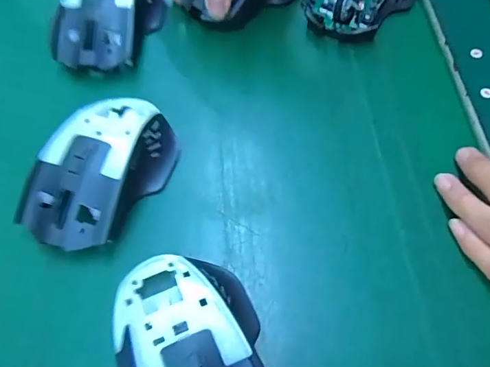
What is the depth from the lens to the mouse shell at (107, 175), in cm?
27.8
